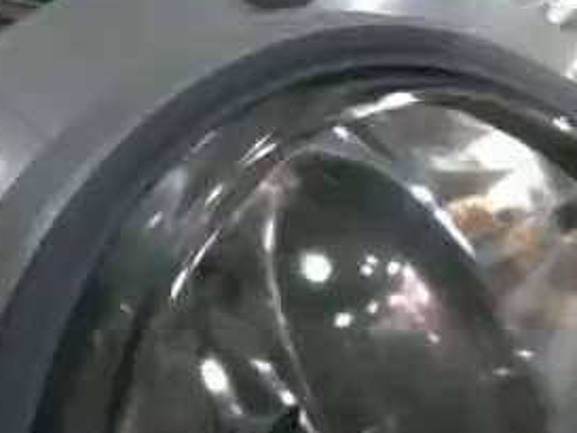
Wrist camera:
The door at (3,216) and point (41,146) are 0.030 m apart.
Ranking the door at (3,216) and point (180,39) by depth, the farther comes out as point (180,39).
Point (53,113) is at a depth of 0.283 m.
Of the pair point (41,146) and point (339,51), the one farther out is point (339,51).
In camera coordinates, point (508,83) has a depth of 0.370 m.
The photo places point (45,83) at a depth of 0.289 m.
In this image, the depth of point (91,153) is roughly 0.271 m.
